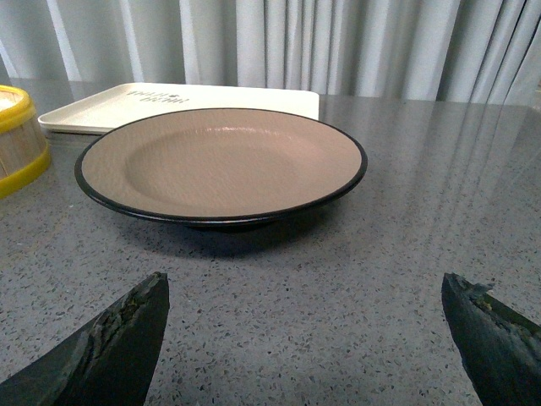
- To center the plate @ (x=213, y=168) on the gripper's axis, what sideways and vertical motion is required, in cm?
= 6.0 to the left, then 5.2 down
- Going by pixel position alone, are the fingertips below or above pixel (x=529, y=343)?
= Above.
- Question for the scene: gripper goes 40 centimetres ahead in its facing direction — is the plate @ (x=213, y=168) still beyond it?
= No.
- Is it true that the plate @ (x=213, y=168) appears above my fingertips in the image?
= Yes.
